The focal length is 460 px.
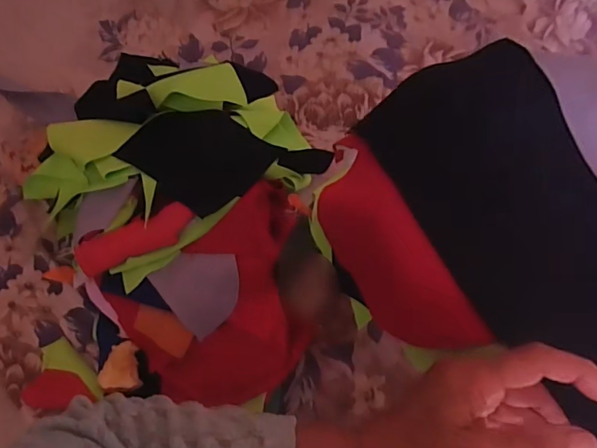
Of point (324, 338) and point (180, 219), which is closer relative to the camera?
point (180, 219)

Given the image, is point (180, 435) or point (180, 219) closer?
point (180, 435)

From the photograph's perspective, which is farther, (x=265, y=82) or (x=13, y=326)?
(x=265, y=82)

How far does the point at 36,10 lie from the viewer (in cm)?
70.6

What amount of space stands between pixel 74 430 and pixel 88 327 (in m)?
0.294

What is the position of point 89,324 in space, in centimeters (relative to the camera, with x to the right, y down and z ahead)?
(-26.4, 12.7, 54.4)

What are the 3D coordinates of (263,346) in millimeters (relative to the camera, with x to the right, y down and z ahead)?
(-43, 137, 514)

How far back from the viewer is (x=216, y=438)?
0.290 m

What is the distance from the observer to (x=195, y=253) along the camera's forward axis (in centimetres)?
52.6

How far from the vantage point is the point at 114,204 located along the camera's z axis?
524 mm

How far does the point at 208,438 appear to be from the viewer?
290 millimetres

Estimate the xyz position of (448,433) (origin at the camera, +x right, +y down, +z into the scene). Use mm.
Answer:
(73, 107, 253)

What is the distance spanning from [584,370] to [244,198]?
0.363 m

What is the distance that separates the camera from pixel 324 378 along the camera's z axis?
22.42 inches

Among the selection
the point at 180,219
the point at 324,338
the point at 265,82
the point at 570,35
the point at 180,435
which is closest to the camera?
the point at 180,435

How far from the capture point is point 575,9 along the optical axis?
2.577ft

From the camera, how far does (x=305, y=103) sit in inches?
27.25

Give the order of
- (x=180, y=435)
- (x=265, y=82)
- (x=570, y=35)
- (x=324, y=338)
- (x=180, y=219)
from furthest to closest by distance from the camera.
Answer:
(x=570, y=35) > (x=265, y=82) > (x=324, y=338) > (x=180, y=219) > (x=180, y=435)

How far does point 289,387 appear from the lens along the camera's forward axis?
22.12 inches

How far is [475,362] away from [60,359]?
46.5 centimetres

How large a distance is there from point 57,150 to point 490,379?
0.548m

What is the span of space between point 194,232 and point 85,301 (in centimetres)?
17.0

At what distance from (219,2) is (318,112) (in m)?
0.257
